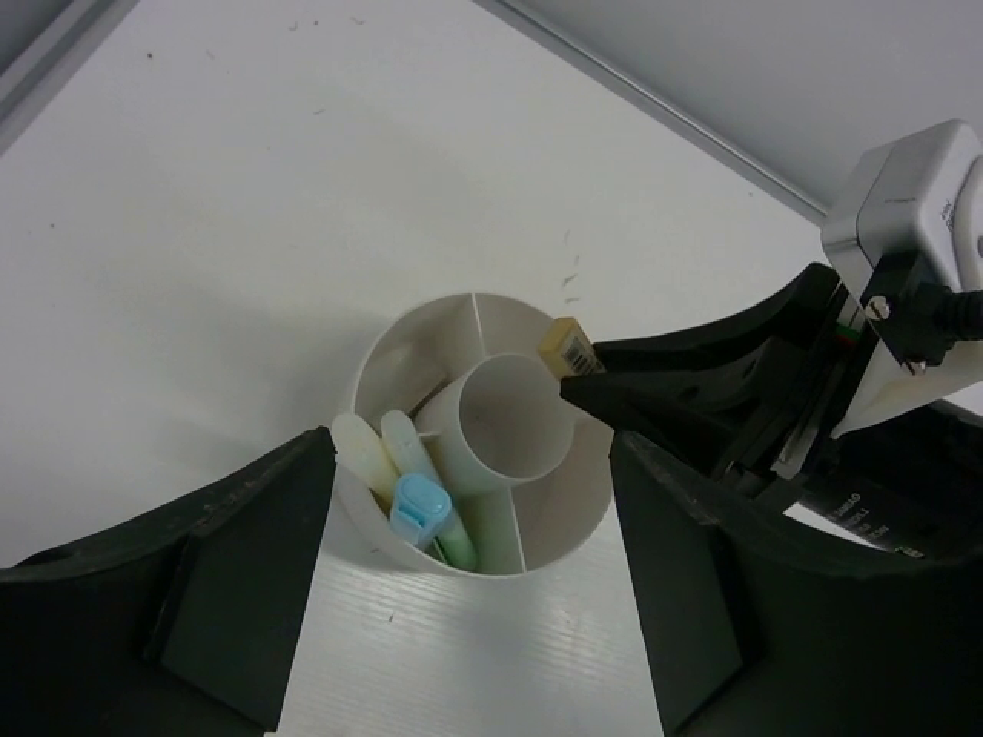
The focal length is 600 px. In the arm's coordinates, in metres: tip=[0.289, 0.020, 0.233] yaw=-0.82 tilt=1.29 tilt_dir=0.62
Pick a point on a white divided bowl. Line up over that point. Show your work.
White divided bowl: pixel (524, 528)
Spot straight below the gripper: (319, 542)
Gap right in the picture ≈ 0.098 m
Gap up in the picture ≈ 0.003 m
Picture right, in the arm's axes = (cos(yaw), sin(yaw)) = (cos(-0.82), sin(-0.82)) = (0.682, -0.731)
Picture up, in the arm's axes = (-sin(yaw), cos(yaw)) = (0.731, 0.682)
Move = gap right × picture right + gap up × picture up = 0.098 × (0.682, -0.731) + 0.003 × (0.731, 0.682) = (0.069, -0.070) m
Goal = tip + move = (0.289, 0.020) + (0.069, -0.070) = (0.358, -0.050) m
Distance to move = √(0.069² + (-0.070)²) = 0.098 m
Lined up already (within 0.02 m)? 0.098 ≥ 0.02, so no
